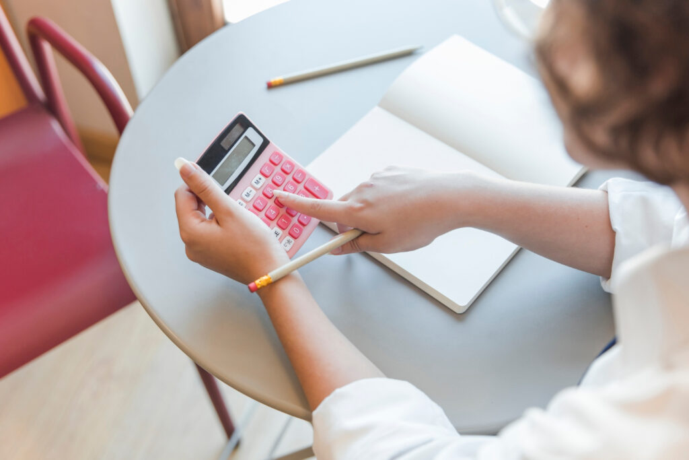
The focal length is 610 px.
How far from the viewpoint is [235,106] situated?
79cm

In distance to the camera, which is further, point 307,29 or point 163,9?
point 163,9

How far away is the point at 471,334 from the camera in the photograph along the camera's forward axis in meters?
0.62

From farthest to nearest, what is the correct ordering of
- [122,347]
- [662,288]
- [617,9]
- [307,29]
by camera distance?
[122,347]
[307,29]
[662,288]
[617,9]

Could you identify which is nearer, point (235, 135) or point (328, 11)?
point (235, 135)

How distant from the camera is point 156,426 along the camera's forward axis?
119cm

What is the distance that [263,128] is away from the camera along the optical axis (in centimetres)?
77

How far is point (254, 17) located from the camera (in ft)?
2.91

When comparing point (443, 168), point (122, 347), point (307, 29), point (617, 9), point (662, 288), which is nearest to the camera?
point (617, 9)

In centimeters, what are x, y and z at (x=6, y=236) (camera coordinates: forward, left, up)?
(89, 49, -1)

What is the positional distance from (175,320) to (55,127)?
1.81ft

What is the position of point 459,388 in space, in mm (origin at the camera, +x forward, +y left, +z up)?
(585, -111, -152)

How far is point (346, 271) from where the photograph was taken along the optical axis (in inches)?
26.0

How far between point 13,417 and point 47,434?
0.08 metres

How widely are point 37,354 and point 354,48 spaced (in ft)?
1.98

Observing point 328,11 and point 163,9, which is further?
point 163,9

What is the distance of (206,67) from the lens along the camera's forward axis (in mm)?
829

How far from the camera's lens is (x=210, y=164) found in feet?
2.14

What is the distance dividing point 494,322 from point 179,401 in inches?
31.7

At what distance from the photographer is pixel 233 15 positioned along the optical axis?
146 cm

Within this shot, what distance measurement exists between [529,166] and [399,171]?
0.58 ft

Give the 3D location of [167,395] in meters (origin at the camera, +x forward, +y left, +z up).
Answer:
(1.23, 0.36, -0.33)

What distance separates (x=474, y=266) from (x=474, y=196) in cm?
7
